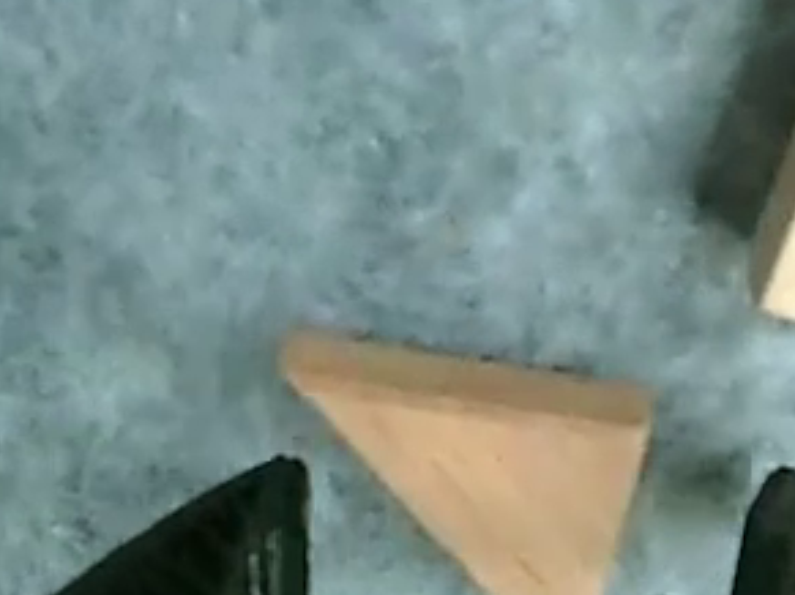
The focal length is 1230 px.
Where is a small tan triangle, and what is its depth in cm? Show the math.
Pixel: (482, 443)
Edges: (419, 521), (573, 374)
Size in pixels = sqrt((573 - 419)**2 + (521 - 374)**2) = 213 px
Real size ~ 2.1 cm
Distance from the camera = focal length * real size / size in pixels = 1230 * 2.1 / 213 = 12.1 cm
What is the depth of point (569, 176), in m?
0.110
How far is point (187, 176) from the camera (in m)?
0.115
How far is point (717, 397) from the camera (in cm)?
11.9
